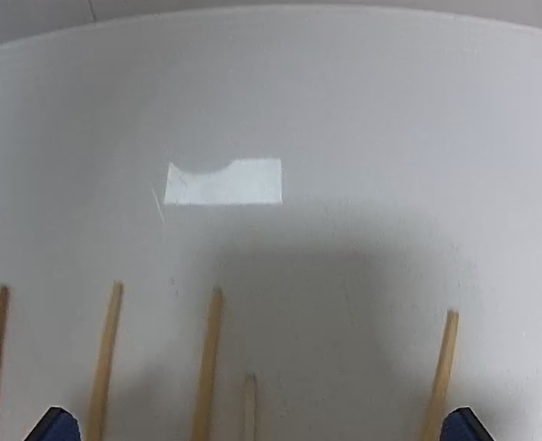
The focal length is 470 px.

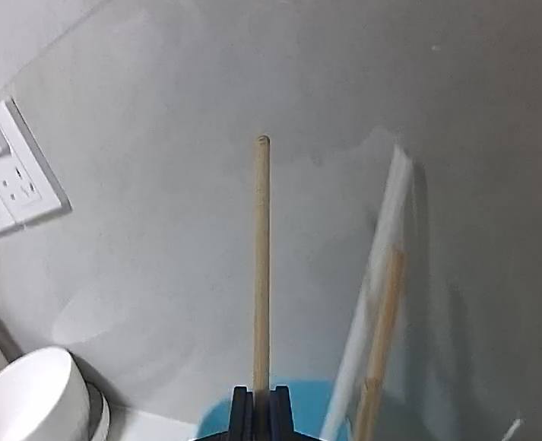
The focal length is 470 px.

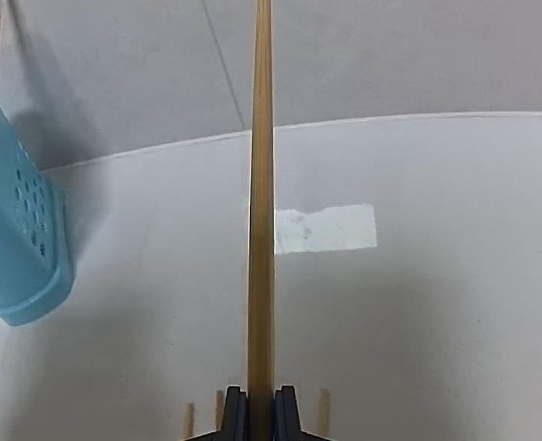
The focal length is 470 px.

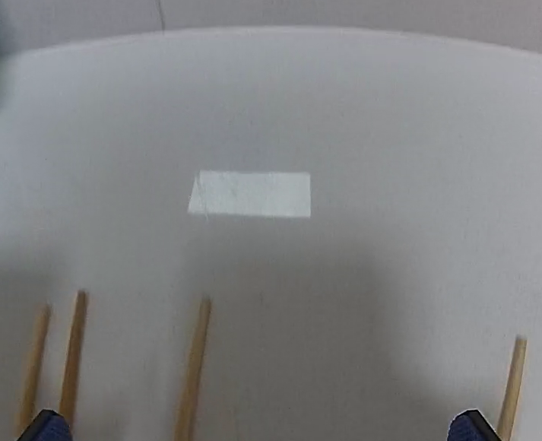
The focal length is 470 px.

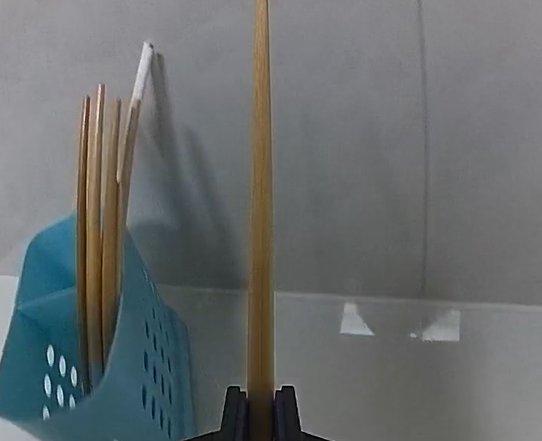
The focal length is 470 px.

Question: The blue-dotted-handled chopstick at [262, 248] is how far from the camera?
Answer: 13.5 centimetres

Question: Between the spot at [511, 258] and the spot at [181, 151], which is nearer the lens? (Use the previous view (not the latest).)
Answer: the spot at [511, 258]

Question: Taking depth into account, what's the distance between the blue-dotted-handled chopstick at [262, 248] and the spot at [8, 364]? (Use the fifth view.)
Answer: 19.8 centimetres

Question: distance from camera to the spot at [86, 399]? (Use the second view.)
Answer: 42.3 centimetres

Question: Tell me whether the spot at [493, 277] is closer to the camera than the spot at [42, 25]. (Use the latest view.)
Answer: no

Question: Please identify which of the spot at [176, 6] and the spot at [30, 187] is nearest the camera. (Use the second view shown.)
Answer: the spot at [176, 6]

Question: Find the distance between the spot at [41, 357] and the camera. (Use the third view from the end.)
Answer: 32.9 centimetres

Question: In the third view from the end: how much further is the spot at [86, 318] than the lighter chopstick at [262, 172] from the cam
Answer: 20.2 centimetres

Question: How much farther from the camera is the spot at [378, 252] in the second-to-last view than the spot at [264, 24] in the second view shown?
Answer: 6.9 centimetres

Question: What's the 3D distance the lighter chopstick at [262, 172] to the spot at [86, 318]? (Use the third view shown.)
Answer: 26.3 centimetres

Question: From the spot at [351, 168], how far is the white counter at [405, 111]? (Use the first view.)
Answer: 6.4 centimetres

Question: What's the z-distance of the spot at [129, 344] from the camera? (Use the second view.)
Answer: 37.3 centimetres

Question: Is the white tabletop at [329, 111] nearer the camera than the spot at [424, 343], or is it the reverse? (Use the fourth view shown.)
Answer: the spot at [424, 343]

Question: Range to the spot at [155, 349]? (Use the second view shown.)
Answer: 35.4 centimetres

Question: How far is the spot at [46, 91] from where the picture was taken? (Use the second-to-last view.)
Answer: 34.2 centimetres

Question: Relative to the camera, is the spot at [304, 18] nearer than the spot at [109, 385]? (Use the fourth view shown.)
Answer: no

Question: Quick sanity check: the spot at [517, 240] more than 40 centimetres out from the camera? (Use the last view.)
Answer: no

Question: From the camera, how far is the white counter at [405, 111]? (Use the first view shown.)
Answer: 28.6 centimetres

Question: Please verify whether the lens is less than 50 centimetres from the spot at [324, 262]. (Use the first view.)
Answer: yes

